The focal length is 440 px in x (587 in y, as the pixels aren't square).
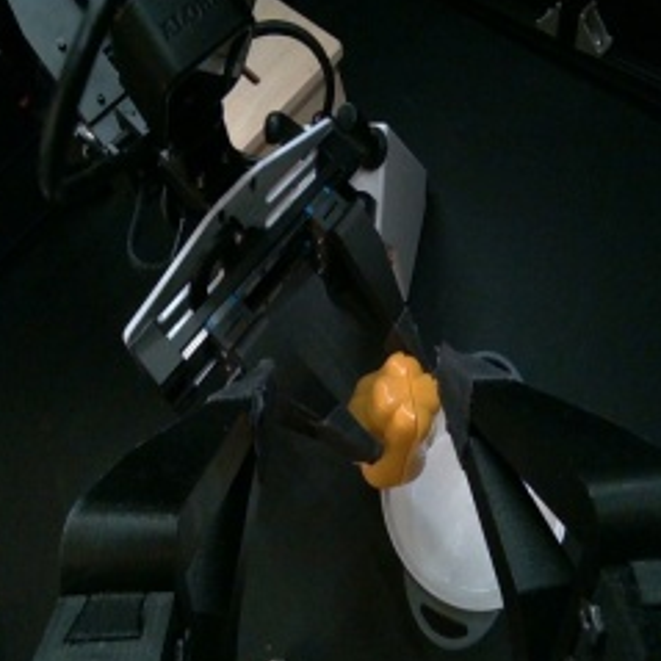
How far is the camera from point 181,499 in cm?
7.6

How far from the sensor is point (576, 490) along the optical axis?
0.076 meters

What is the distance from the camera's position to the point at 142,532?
71mm

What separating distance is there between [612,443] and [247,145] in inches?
13.61

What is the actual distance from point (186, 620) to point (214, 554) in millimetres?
33

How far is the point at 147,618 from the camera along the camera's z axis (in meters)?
0.069

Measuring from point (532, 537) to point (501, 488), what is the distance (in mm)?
12

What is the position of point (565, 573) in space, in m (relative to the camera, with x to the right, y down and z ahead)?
(0.056, 0.043, 0.102)

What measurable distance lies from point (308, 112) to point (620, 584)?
379mm

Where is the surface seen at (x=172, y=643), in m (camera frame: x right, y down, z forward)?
(-0.025, 0.037, 0.069)

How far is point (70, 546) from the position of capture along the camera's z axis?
0.071m

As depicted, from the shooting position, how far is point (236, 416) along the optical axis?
0.105m

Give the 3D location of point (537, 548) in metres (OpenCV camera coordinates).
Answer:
(0.051, 0.040, 0.106)

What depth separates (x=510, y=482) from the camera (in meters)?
0.116

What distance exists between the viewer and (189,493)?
0.253ft

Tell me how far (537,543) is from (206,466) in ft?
0.266

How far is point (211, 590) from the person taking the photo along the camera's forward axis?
0.103 metres
